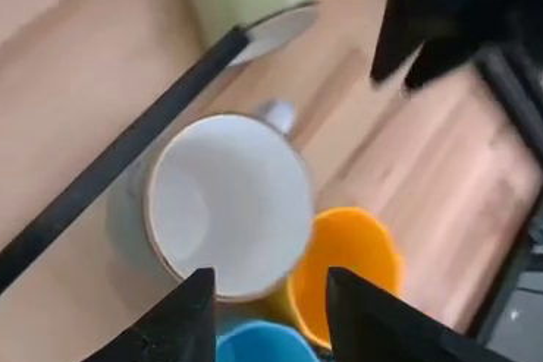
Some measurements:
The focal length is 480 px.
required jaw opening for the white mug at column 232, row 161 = 8.9cm
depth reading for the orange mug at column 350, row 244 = 32.6cm
